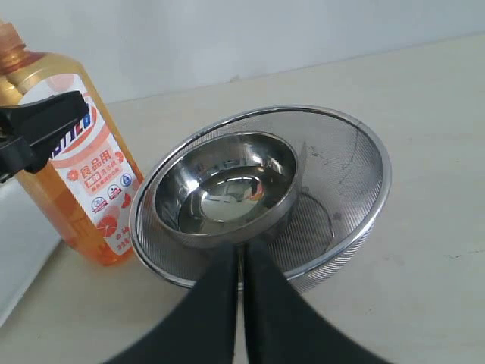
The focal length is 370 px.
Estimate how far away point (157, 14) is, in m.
0.622
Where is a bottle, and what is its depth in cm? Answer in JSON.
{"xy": [88, 182], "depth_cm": 34.2}
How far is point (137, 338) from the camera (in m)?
0.316
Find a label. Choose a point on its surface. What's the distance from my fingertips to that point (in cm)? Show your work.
Where the fingertips would meet: pixel (239, 265), depth ≈ 12.0 cm
Label: pixel (88, 159), depth ≈ 33.5 cm
Ahead = object depth − fingertip depth = 33.5 − 12.0 = 21.5 cm
Right of the fingertips ≈ -13.6 cm
Down from the fingertips ≈ -3.8 cm
Total distance = √(ahead² + right² + down²) = √(21.5² + (-13.6)² + (-3.8)²) = 25.7 cm
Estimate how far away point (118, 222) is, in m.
0.378
